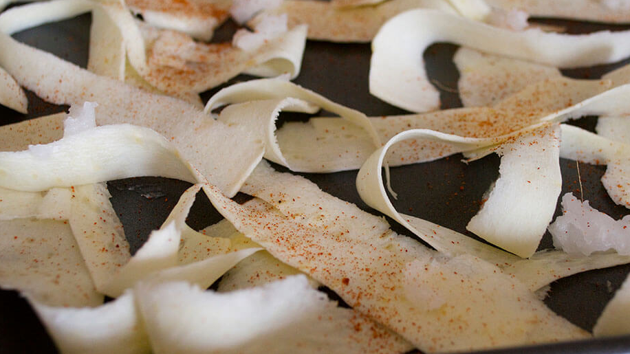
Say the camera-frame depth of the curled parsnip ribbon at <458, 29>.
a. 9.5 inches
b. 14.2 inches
b
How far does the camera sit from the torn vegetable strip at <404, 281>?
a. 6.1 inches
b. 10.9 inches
b
